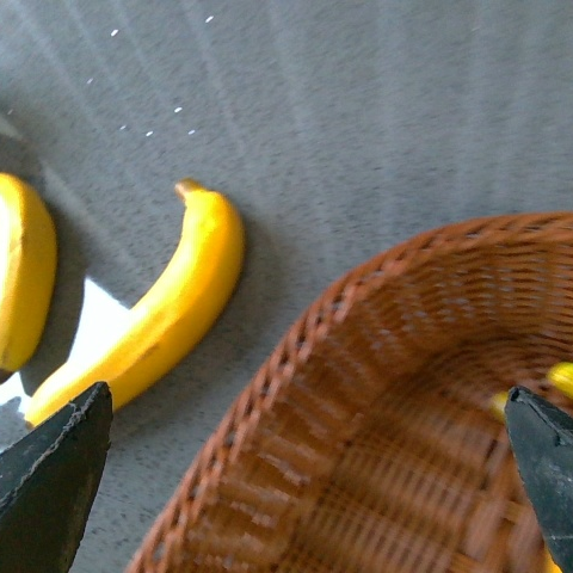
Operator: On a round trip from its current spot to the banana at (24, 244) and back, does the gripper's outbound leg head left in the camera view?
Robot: yes
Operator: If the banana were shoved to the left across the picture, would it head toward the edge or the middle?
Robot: the edge
